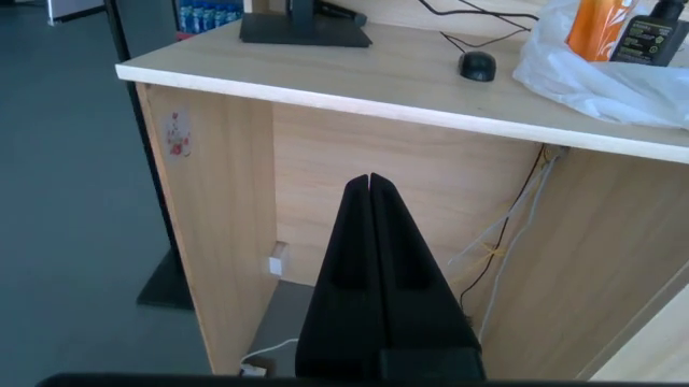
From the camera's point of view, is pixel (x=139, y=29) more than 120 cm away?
Yep
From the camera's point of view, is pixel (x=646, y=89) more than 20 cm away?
Yep
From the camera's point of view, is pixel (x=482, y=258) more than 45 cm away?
Yep
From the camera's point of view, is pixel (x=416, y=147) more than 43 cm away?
Yep
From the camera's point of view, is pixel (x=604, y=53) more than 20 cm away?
Yep
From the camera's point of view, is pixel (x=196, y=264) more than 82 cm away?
Nope
